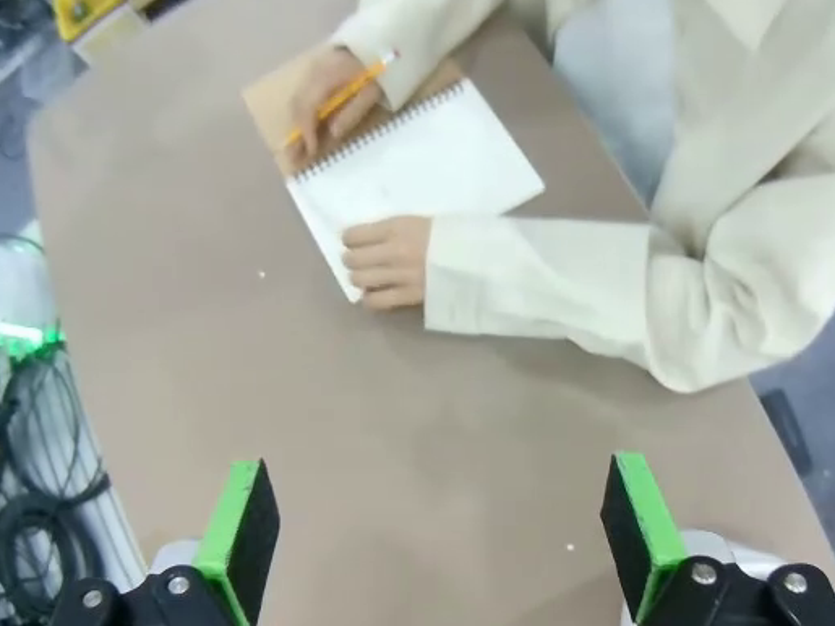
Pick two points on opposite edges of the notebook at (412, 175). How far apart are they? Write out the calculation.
Real size ≈ 21.1 cm
Opposite edges: (311, 234), (502, 123)
Size in the image = √((502 − 311)² + (234 − 123)²) = 221 px
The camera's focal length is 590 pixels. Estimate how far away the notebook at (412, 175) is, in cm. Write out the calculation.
Distance = focal length × real size ÷ size in the image = 590 × 21.1 ÷ 221 = 56.3 cm
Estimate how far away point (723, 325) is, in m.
0.433
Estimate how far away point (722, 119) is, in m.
0.399
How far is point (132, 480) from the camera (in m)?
0.499
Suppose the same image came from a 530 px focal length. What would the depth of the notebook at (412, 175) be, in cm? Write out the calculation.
Distance = focal length × real size ÷ size in the image = 530 × 21.1 ÷ 221 = 50.6 cm
